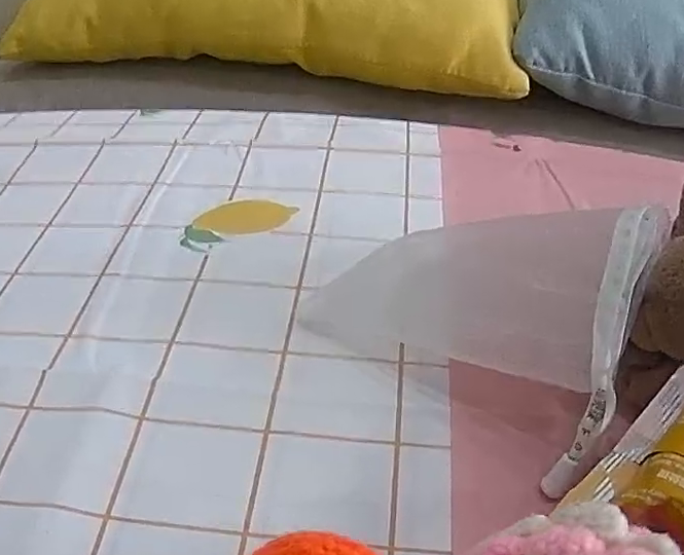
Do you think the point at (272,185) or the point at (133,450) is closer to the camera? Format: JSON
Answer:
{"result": "point at (133,450)"}
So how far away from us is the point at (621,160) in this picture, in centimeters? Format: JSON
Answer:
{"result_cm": 51.2}
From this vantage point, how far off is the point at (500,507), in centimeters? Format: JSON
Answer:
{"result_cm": 26.1}
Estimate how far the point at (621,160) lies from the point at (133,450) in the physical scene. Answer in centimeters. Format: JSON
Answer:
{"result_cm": 39.1}
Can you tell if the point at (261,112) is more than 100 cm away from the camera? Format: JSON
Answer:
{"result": false}
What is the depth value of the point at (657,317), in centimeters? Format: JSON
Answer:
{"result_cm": 26.4}
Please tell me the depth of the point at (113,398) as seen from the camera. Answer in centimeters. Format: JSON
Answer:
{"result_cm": 30.0}
